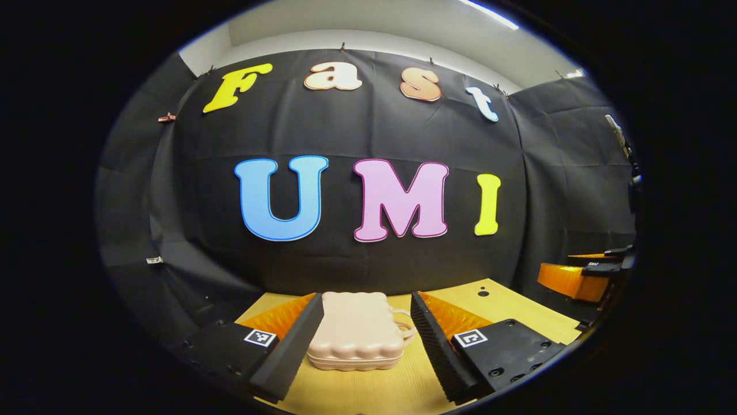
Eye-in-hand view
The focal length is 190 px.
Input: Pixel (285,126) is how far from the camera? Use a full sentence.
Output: Pixel (285,126) lies at roughly 54.1 centimetres from the camera.
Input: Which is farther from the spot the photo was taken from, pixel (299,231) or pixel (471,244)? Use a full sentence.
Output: Of pixel (299,231) and pixel (471,244), the camera is farther from pixel (471,244).
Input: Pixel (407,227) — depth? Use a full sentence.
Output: In camera coordinates, pixel (407,227) has a depth of 66.5 centimetres.
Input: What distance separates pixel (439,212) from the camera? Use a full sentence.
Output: From the lens, pixel (439,212) is about 67.9 centimetres away.
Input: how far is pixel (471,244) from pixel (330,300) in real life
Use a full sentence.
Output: A string stretched from pixel (330,300) to pixel (471,244) would measure 62.7 centimetres.
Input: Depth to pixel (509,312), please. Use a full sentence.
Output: Pixel (509,312) is at a depth of 46.5 centimetres.
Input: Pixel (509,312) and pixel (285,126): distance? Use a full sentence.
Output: The distance of pixel (509,312) from pixel (285,126) is about 115.8 centimetres.
